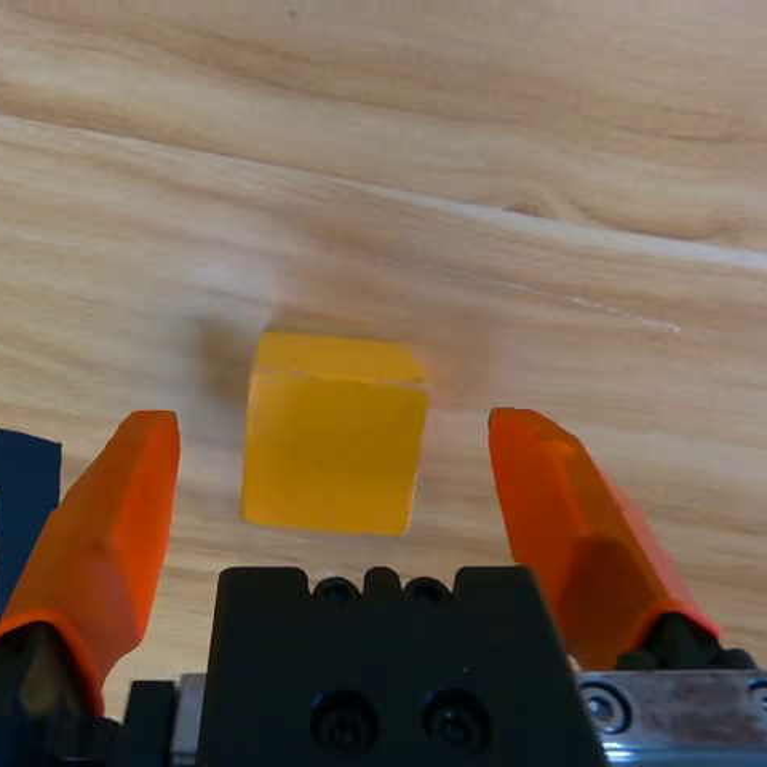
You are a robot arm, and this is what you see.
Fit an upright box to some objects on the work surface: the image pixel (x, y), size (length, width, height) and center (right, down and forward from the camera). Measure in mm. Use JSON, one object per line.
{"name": "yellow cube", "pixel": [334, 425], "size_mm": [39, 39, 43], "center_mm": [-13, 9, 159]}

